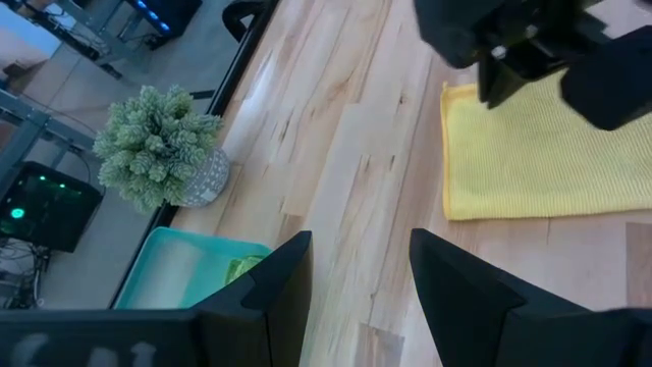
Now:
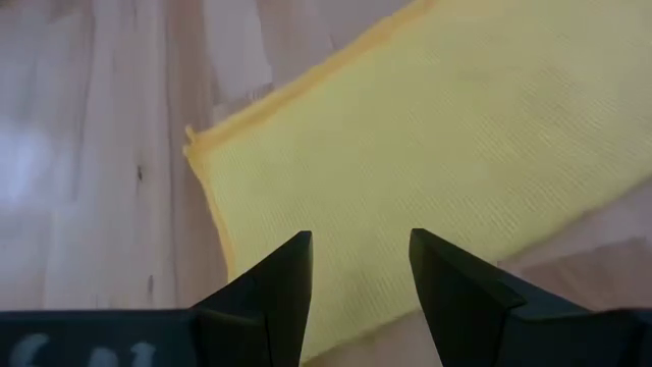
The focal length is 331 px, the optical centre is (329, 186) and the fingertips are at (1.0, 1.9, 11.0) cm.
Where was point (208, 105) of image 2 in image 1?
[455, 74]
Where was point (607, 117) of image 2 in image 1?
out of view
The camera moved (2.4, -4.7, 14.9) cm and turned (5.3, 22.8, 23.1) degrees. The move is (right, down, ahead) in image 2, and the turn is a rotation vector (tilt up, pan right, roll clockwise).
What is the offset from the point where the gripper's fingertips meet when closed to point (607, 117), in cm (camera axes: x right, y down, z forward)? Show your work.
Match in image 1: out of view, so can't triangulate
Depth by eye ~ 13.9 cm
Right of the camera ~ 11.9 cm
Down from the camera ~ -2.9 cm
From the fingertips = (right, down, depth) - fingertips = (11.9, -2.9, 13.9) - (1.0, 1.9, 11.0) = (10.9, -4.8, 2.9) cm
Between the fingers? no
